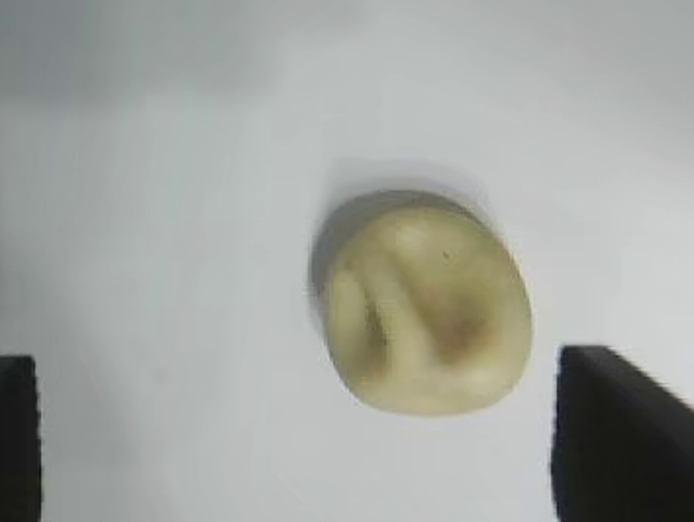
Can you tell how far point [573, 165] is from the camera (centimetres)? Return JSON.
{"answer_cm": 29.8}
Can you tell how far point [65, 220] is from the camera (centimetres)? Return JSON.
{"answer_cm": 31.0}
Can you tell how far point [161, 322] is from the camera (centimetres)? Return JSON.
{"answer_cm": 31.6}
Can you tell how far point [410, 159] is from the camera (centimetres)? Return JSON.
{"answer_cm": 30.0}
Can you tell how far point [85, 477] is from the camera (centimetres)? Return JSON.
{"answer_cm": 33.2}
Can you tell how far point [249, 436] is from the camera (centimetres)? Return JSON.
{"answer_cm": 32.4}
